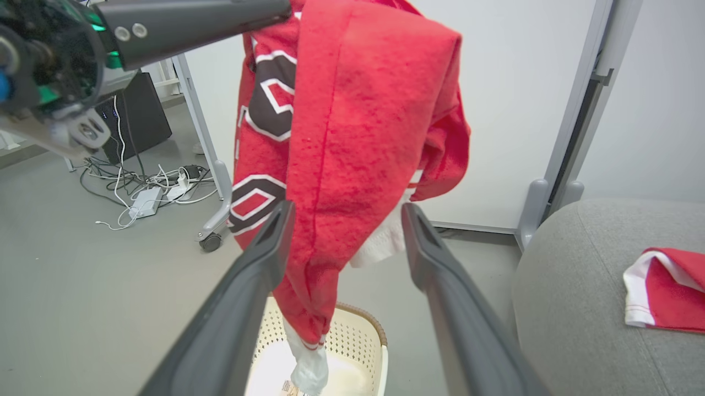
more remote of the point at (378, 298) and the point at (582, 207) = the point at (378, 298)
proximity winner the point at (609, 277) vs the point at (401, 65) = the point at (401, 65)
the point at (161, 247) camera distance = 911 millimetres
the point at (156, 348) depth estimate = 602 millimetres
the point at (397, 347) depth (from camera) = 571 millimetres
